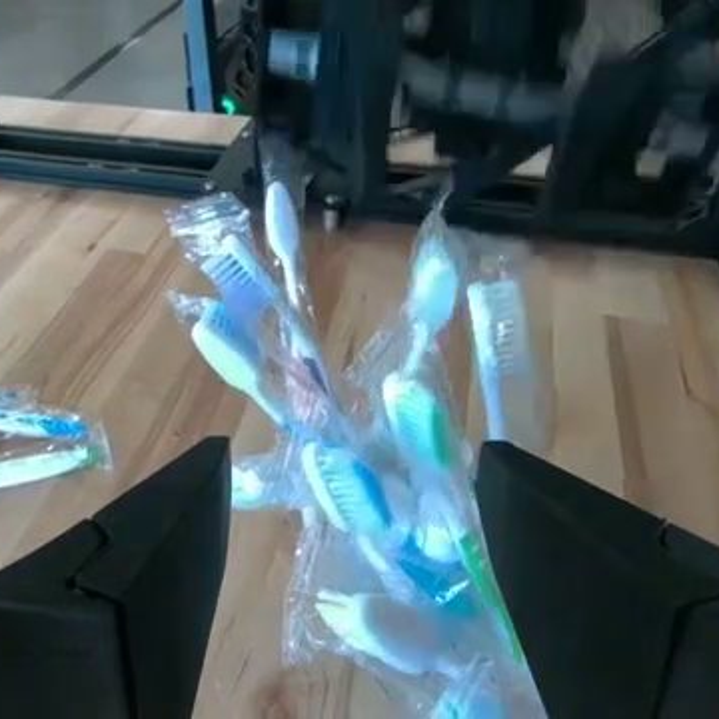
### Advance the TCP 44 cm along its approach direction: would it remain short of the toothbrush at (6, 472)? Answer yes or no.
No

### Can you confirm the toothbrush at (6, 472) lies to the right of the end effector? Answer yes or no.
No

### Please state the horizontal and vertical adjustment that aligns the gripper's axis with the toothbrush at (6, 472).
Left: 17.4 cm; down: 12.7 cm

